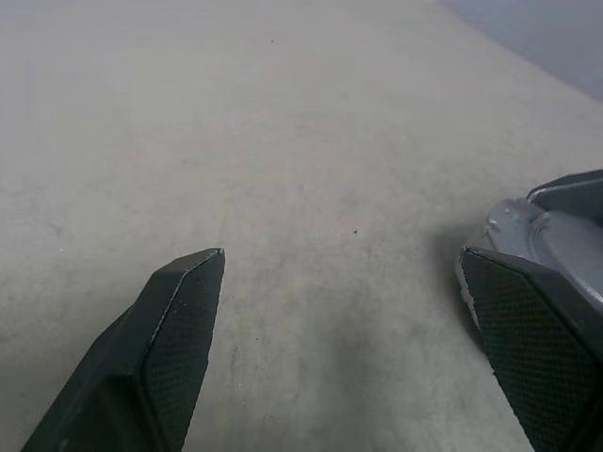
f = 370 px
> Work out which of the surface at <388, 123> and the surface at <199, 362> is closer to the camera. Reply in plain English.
Should be the surface at <199, 362>.
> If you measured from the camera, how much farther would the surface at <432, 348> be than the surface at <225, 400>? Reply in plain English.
Around 0.030 meters, I think.
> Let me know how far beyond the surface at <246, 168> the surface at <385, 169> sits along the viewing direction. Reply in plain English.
Roughly 0.037 meters.
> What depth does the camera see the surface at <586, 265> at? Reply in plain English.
The surface at <586, 265> sits about 0.129 meters away.
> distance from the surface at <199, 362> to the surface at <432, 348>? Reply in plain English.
Estimated: 0.093 meters.
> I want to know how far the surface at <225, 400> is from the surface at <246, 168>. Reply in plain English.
Best guess: 0.112 meters.
